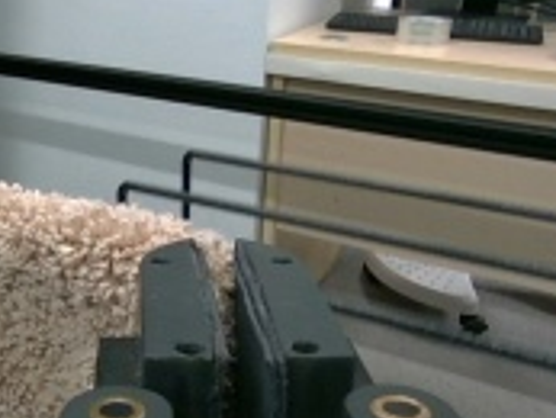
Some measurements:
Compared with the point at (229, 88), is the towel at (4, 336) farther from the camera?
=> Nope
